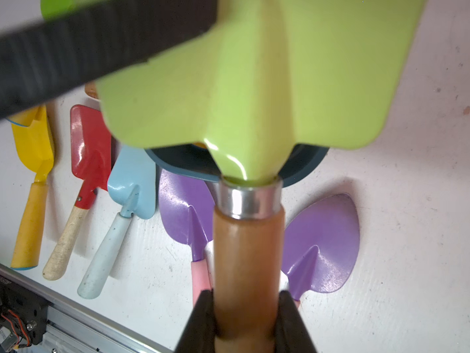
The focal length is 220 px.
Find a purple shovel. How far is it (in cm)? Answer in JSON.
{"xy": [322, 231], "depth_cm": 21.5}
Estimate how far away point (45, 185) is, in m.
0.299
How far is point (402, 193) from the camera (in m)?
0.201
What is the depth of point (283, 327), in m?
0.073
